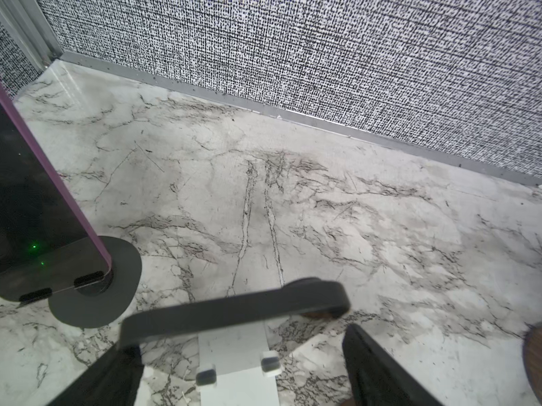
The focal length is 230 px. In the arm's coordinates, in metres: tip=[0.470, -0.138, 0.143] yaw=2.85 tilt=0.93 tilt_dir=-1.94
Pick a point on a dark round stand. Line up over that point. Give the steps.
Dark round stand: pixel (90, 306)
Spot straight below the gripper: (242, 339)
Offset right in the picture ≈ -0.131 m
Offset up in the picture ≈ 0.023 m
Picture right, in the arm's axes = (cos(yaw), sin(yaw)) = (cos(2.85), sin(2.85)) = (-0.958, 0.287)
Picture up, in the arm's axes = (-sin(yaw), cos(yaw)) = (-0.287, -0.958)
Move = offset right × picture right + offset up × picture up = -0.131 × (-0.958, 0.287) + 0.023 × (-0.287, -0.958) = (0.119, -0.060) m
Goal = tip + move = (0.470, -0.138) + (0.119, -0.060) = (0.589, -0.198) m
Length of the move = √(0.119² + (-0.060)²) = 0.133 m
Lined up already (within 0.02 m)? 0.133 ≥ 0.02, so no
